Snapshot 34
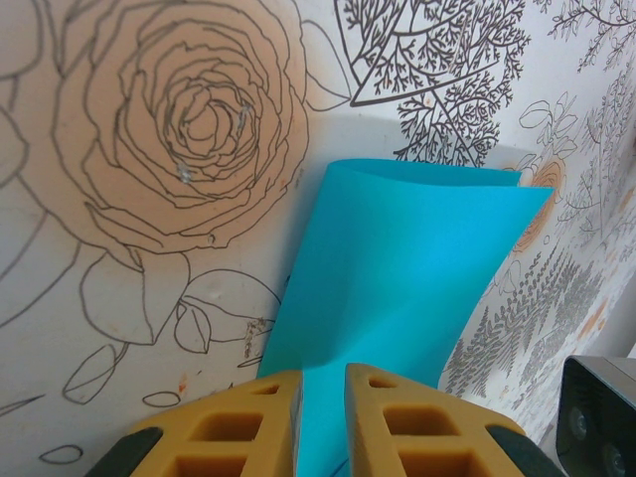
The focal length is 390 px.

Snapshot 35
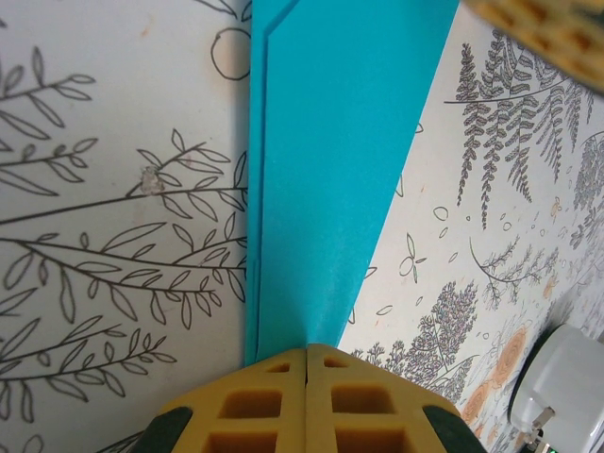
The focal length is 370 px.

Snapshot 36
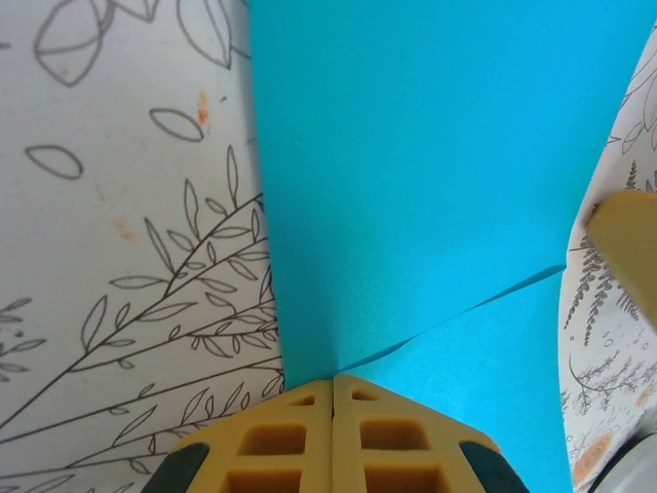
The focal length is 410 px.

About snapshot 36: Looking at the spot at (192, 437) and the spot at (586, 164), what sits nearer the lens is the spot at (192, 437).
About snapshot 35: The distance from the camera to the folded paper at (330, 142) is 7.6 centimeters.
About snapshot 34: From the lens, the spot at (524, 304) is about 20.4 centimeters away.
